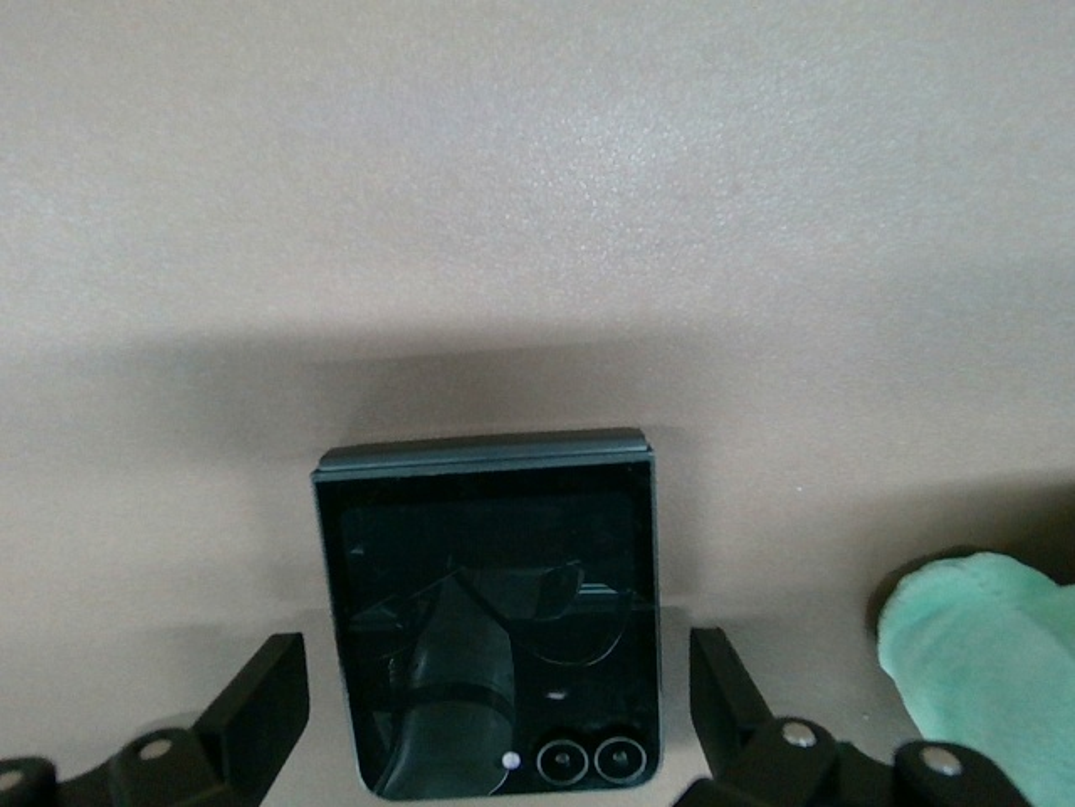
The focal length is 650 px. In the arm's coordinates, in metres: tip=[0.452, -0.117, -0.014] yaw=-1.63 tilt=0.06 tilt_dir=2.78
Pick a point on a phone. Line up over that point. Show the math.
Phone: at (489, 607)
Spot straight below the gripper: (498, 642)
Gap right in the picture ≈ 0.000 m
Gap up in the picture ≈ 0.020 m
Picture right, in the arm's axes = (cos(yaw), sin(yaw)) = (cos(-1.63), sin(-1.63)) = (-0.059, -0.998)
Picture up, in the arm's axes = (-sin(yaw), cos(yaw)) = (0.998, -0.059)
Move = gap right · picture right + gap up · picture up = 0.000 · (-0.059, -0.998) + 0.020 · (0.998, -0.059) = (0.020, -0.001) m
Goal = tip + move = (0.452, -0.117) + (0.020, -0.001) = (0.472, -0.118) m
Distance to move = √(0.020² + (-0.001)²) = 0.02002 m
Lined up before moving (within 0.02 m)? 0.02002 ≥ 0.02, so no
